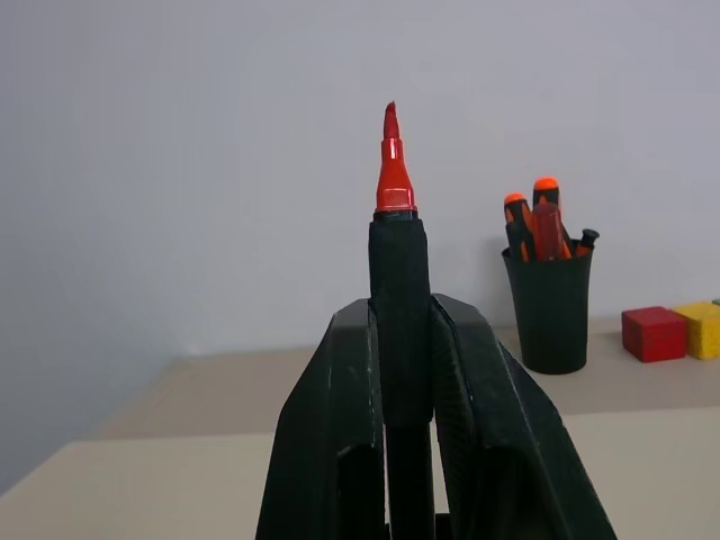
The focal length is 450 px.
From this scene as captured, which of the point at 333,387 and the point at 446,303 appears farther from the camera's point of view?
the point at 446,303

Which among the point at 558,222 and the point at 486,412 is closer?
the point at 486,412

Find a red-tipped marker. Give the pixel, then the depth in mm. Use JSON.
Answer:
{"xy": [389, 169], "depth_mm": 101}

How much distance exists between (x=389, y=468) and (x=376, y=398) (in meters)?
0.037

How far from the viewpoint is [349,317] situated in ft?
0.281

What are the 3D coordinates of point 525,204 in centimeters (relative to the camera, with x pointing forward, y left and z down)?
(48.6, -17.9, -7.5)

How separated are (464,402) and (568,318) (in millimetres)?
432

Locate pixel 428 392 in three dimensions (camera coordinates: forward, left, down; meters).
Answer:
(0.092, -0.014, 0.025)

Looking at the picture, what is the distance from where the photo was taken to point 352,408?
0.063 m

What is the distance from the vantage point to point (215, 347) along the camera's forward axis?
2.101 ft

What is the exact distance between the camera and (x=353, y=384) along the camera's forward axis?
0.067 metres

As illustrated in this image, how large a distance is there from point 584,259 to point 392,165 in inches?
15.43

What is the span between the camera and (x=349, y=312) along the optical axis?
0.089 meters

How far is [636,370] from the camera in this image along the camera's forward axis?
436 millimetres

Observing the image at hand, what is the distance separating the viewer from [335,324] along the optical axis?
3.25 inches

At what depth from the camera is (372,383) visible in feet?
0.218

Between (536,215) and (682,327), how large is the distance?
0.187 meters
